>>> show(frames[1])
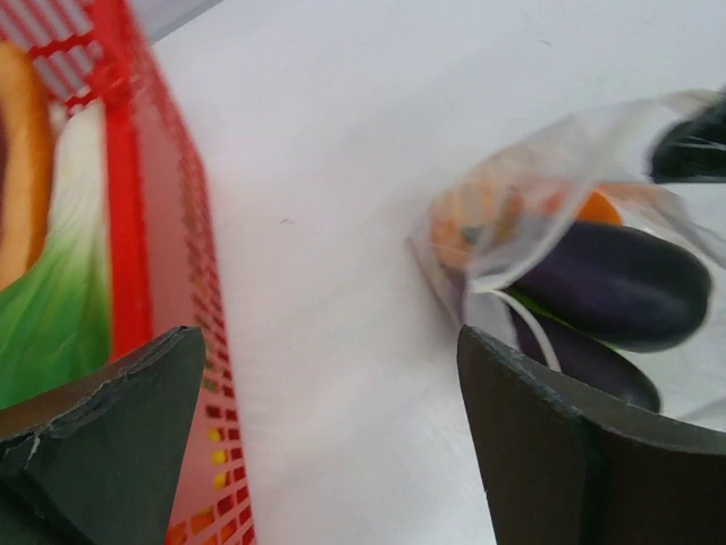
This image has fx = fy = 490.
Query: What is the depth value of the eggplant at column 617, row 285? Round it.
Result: 29 centimeters
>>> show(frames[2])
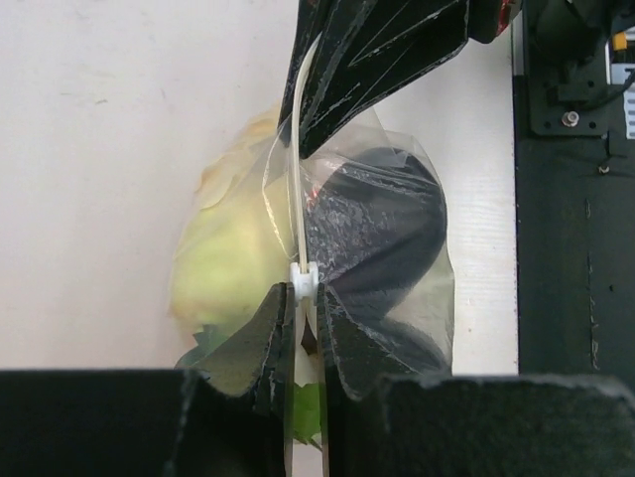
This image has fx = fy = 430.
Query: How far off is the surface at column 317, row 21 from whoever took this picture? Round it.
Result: 14 centimeters
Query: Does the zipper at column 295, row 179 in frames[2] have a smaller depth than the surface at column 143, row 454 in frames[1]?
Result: no
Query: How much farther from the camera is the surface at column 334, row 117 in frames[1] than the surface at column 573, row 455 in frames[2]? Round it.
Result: 46 centimeters
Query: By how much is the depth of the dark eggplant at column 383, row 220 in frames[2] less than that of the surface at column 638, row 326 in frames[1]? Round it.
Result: 11 centimeters
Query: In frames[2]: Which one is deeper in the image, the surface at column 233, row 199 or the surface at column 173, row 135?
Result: the surface at column 173, row 135
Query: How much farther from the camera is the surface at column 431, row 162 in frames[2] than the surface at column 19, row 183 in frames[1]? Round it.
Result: 12 centimeters
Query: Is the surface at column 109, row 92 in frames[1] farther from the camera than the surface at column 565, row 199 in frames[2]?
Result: no
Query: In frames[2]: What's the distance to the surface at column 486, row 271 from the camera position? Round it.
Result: 39 centimeters
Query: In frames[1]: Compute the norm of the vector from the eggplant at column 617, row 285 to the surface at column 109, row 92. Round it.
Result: 29 centimeters
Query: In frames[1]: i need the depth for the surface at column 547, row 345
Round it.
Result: 29 centimeters
